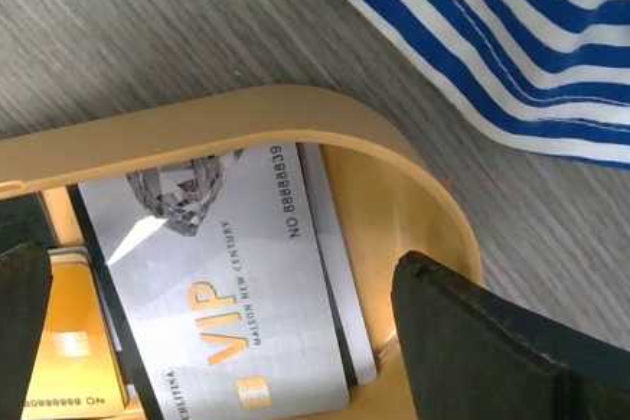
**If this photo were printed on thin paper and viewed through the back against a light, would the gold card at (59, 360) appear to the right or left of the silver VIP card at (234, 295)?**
right

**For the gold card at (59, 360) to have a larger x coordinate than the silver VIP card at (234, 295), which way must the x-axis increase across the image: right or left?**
left

